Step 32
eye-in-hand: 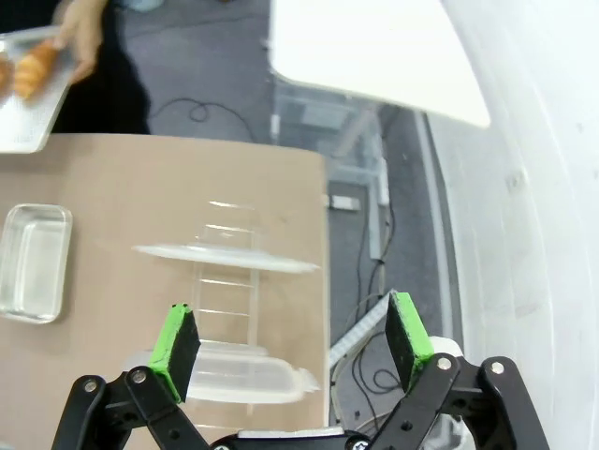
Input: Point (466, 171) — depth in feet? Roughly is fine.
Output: 5 ft
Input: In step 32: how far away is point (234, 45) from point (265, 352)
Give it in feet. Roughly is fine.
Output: 7 ft
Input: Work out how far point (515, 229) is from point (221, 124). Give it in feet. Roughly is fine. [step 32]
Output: 5 ft
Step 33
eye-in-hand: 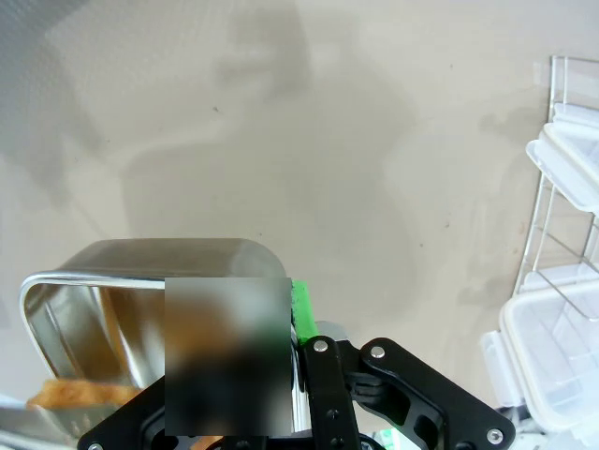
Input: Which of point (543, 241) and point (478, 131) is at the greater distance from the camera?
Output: point (543, 241)
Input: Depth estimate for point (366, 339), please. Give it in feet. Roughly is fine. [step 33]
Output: 1 ft
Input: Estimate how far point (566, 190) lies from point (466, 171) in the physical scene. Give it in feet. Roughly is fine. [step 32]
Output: 2 ft
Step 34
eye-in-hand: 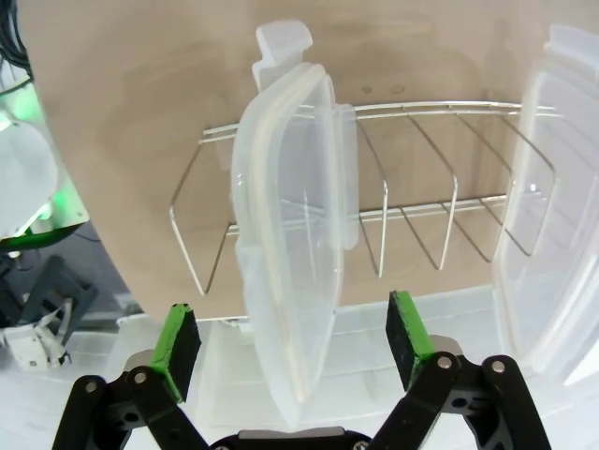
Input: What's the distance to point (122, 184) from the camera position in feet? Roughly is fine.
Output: 1 ft
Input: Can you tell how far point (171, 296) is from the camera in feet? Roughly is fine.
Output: 1 ft
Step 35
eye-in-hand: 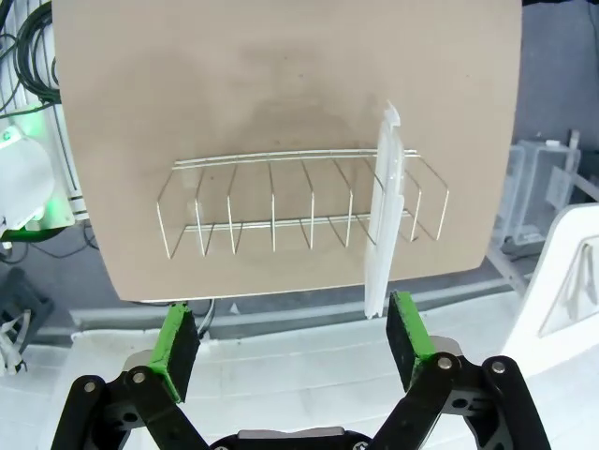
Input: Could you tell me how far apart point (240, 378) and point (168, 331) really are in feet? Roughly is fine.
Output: 5 ft
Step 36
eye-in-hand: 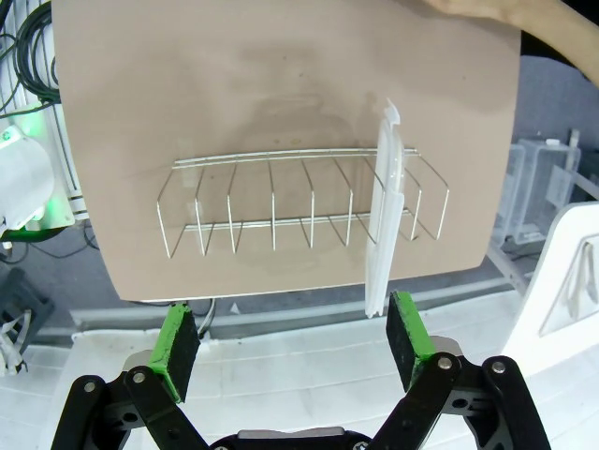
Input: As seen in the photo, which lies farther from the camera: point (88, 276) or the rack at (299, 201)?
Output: point (88, 276)
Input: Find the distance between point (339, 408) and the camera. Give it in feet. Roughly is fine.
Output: 5 ft
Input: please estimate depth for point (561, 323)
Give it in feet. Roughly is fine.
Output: 2 ft
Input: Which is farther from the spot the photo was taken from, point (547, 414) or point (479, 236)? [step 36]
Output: point (547, 414)
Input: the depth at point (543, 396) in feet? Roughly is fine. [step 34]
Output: 3 ft
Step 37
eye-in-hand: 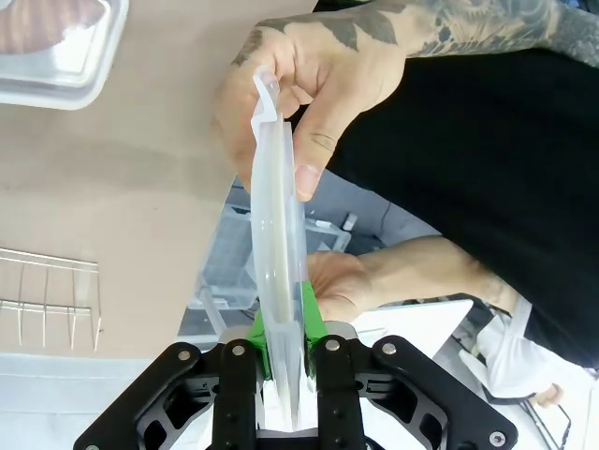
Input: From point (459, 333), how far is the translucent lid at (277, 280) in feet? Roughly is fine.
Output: 13 ft
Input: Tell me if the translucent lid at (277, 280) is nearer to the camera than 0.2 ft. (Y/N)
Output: N
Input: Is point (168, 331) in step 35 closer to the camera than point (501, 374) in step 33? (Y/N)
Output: Y
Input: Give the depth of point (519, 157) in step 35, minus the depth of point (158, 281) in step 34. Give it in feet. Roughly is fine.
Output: 3 ft
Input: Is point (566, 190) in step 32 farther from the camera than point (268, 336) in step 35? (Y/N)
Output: N
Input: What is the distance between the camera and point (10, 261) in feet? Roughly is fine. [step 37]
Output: 1 ft
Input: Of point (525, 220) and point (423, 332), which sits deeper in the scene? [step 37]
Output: point (423, 332)
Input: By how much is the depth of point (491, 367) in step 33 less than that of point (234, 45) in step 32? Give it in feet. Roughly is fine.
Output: 6 ft
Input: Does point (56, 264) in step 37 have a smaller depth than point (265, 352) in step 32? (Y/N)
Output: Y
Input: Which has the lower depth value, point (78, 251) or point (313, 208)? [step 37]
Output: point (78, 251)
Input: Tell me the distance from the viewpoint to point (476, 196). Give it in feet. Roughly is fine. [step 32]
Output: 5 ft
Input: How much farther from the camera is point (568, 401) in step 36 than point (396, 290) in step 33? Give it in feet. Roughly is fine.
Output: 3 ft
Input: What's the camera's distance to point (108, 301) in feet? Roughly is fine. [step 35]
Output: 5 ft
